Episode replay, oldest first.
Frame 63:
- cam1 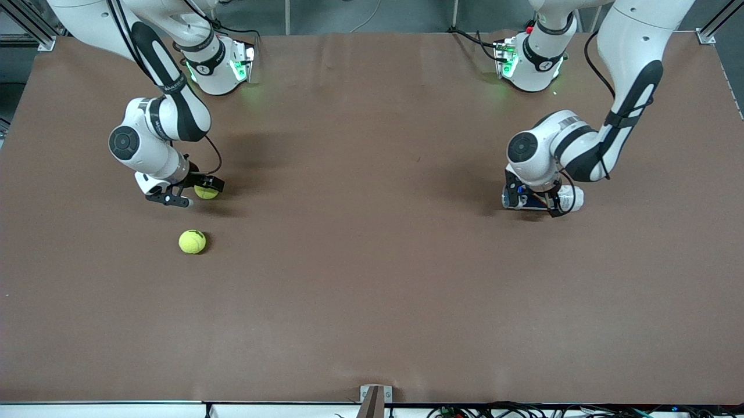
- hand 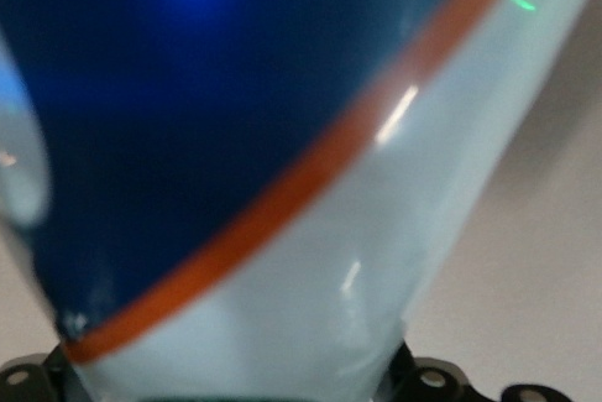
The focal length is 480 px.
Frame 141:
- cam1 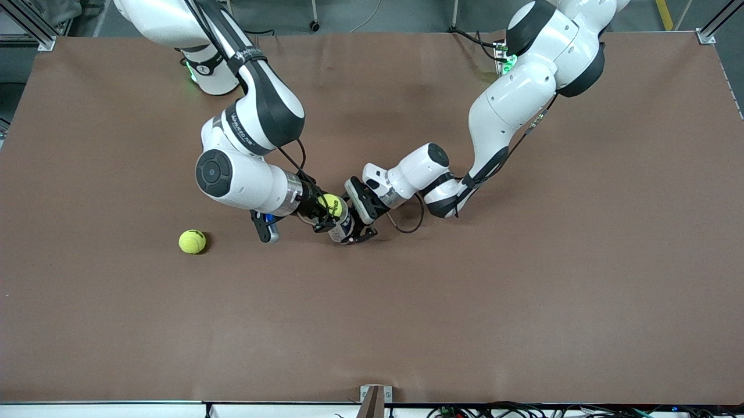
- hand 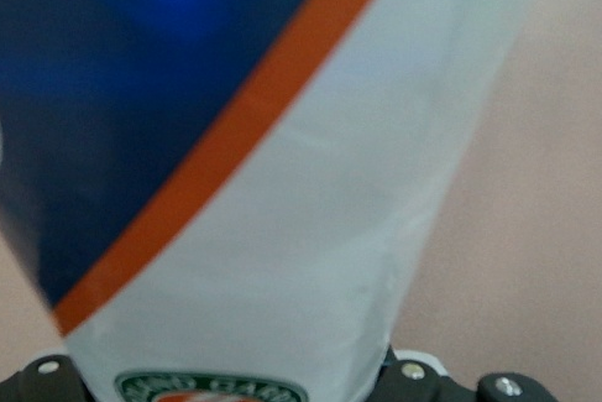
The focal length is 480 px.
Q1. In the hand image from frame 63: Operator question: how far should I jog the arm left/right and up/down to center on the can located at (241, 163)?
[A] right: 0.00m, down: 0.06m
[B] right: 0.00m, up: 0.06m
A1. [B]

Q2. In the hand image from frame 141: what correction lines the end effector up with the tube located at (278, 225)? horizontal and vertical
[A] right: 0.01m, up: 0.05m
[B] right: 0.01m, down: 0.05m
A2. [A]

